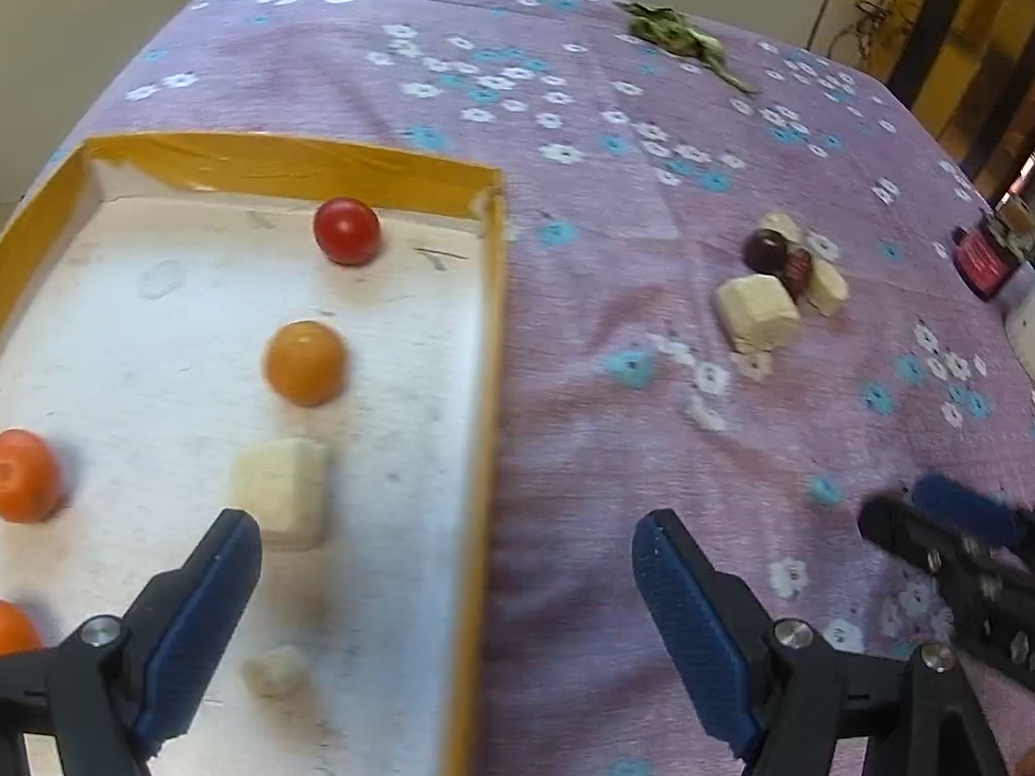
How wide should I open the fingers to get around the red cherry tomato? Answer in a sentence. I'd put it at 31 millimetres.
Quick one: depth of the yellow-rimmed tray? Tell me briefly. Depth: 226 millimetres.
So how far is the red cherry tomato at (349, 231) from the yellow-rimmed tray at (114, 326)? Tell me briefly. 118 millimetres
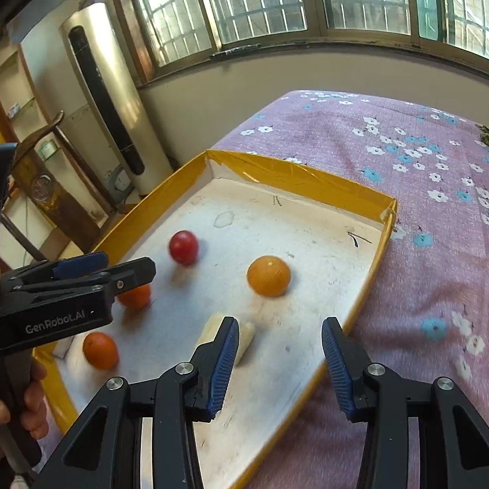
How wide should I open the fingers to get around the orange fruit at (267, 274)? Answer in a sentence. I'd put it at 31 millimetres.
Quick one: depth of the purple flowered desk cloth? Tell me briefly. Depth: 199 millimetres.
So how far is the purple flowered desk cloth at (471, 218) from the orange fruit at (267, 274)? Tell me briefly. 232 millimetres
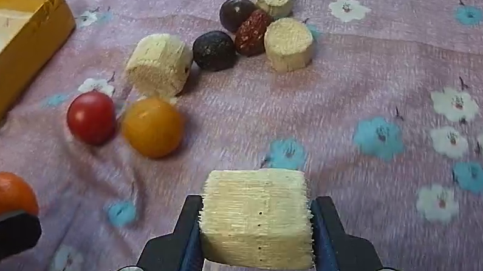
How wide should I open the fingers to get around the pale block at (256, 218)? Answer in a sentence. I'd put it at 32 millimetres.
Quick one: depth of the red tomato? Tell me briefly. Depth: 197 millimetres.
So how far is the pale block at (256, 218) from the red tomato at (90, 117)? Tell me briefly. 136 millimetres
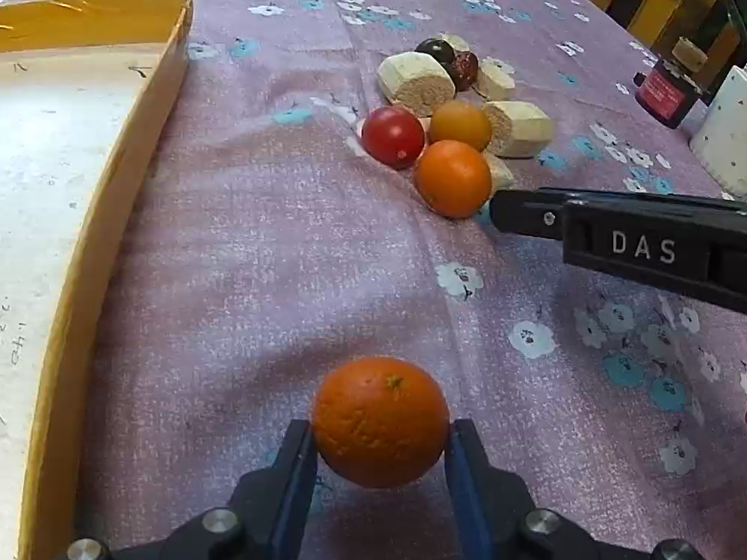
How wide should I open the fingers to get around the orange at (379, 418)? Answer in a sentence. I'd put it at 34 millimetres.
Quick one: depth of the orange at (379, 418)? Tell me briefly. Depth: 104 millimetres.
